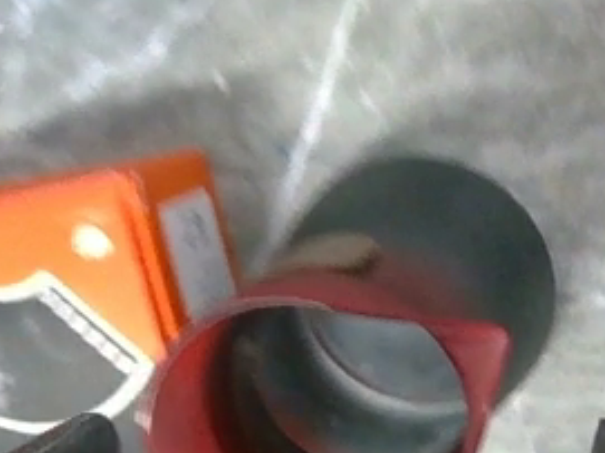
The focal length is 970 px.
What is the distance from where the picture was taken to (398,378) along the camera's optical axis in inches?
12.15

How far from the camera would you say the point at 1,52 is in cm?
35.2

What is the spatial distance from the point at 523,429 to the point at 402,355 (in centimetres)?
5.4

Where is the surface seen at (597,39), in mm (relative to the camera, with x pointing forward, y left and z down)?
(289, -89, -56)

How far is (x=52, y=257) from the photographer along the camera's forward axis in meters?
0.29

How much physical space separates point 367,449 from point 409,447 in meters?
0.01

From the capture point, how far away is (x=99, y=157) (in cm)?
34.9

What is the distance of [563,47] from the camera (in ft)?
0.96

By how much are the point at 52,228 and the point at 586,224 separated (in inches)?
6.42

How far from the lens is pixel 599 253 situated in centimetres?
30.2

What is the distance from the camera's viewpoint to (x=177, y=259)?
30.0 cm

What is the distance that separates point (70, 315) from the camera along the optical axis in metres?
0.30

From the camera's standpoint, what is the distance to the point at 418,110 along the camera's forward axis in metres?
0.31

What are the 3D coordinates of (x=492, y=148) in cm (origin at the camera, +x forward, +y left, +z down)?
(30.6, -6.1, -2.4)

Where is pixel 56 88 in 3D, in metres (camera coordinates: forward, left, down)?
(0.348, 0.083, -0.047)
